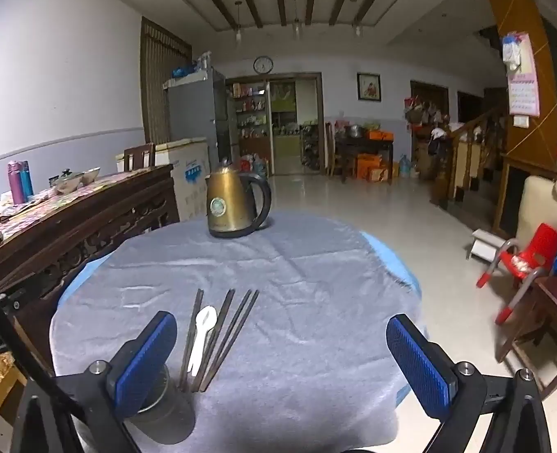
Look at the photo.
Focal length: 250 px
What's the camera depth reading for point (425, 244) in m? 1.84m
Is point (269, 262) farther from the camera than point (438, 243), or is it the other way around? point (438, 243)
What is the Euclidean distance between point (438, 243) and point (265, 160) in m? 3.61m
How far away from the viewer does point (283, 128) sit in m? 4.83m
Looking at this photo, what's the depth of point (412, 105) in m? 4.10m
